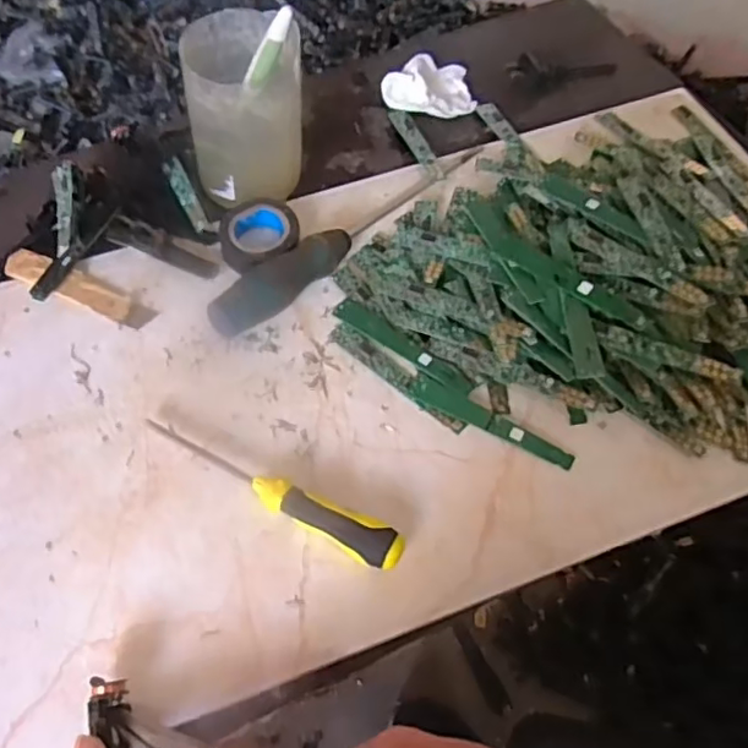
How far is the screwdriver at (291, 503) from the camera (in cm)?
37.1
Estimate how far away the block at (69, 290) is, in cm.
45.2
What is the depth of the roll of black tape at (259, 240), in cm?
46.0
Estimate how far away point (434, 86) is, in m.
0.533
